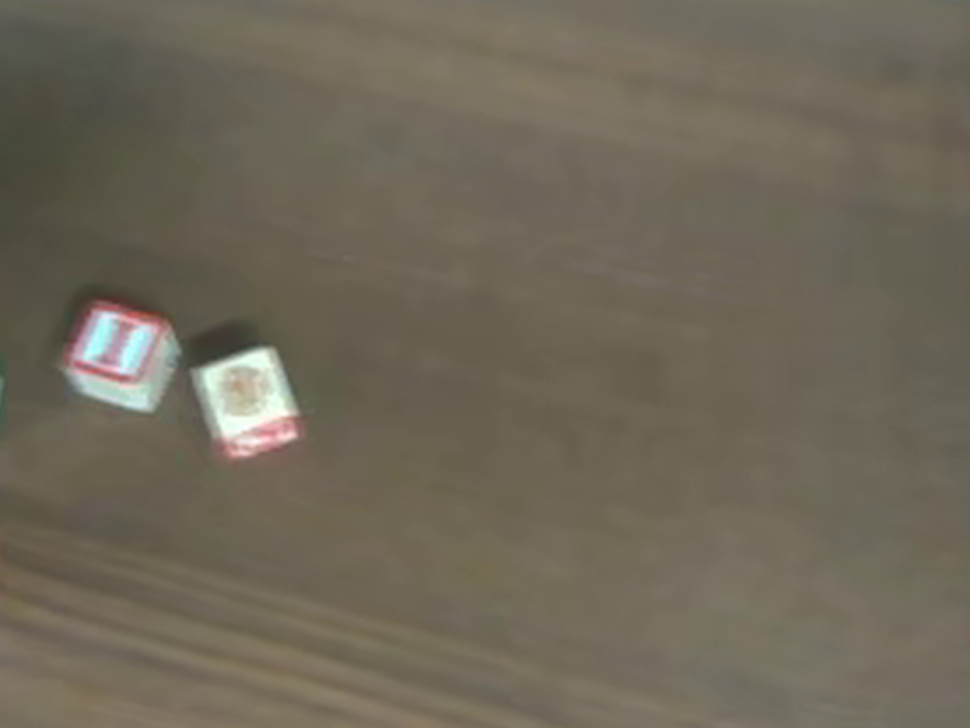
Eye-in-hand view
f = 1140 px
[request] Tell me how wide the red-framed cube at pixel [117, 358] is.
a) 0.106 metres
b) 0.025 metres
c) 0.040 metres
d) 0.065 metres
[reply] c
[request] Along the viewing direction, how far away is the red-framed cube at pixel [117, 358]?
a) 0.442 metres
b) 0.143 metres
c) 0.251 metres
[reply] a
